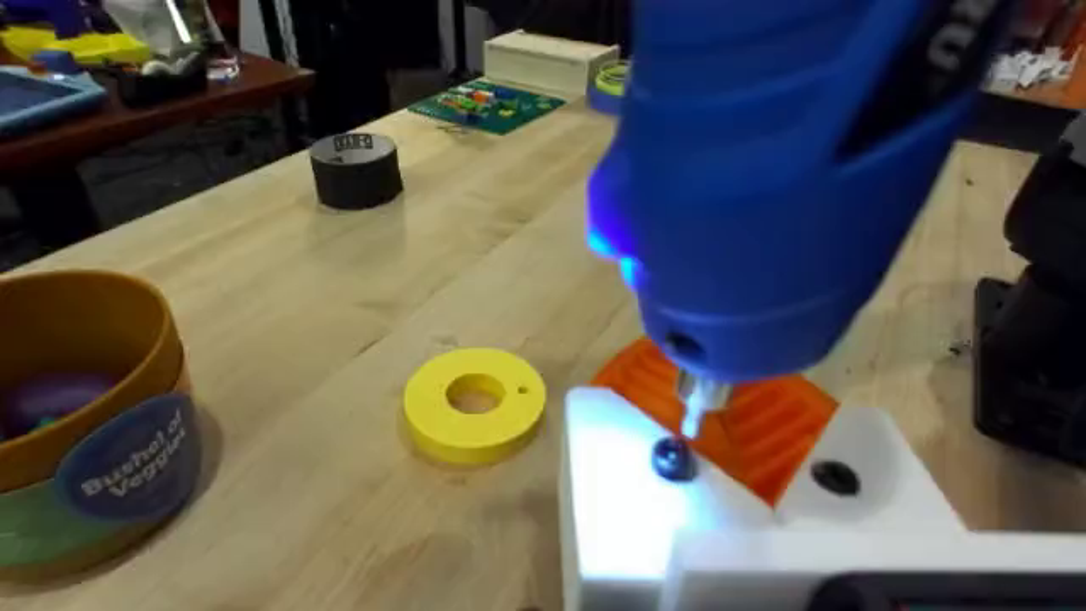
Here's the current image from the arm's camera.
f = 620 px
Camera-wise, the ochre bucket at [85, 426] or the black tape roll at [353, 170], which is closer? the ochre bucket
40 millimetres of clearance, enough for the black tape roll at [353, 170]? no
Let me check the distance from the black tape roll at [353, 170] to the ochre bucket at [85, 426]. 385 millimetres
